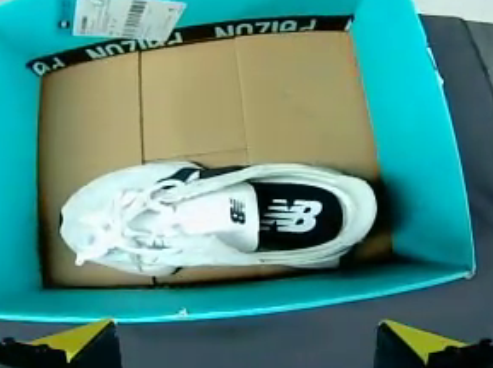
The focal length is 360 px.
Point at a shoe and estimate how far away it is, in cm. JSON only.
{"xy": [152, 218], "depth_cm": 28.8}
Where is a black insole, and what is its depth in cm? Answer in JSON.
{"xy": [301, 215], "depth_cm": 31.7}
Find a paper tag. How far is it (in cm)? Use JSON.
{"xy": [104, 14], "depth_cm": 30.5}
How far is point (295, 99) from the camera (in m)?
0.383
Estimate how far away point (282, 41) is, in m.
0.392
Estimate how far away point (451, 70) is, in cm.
39.5
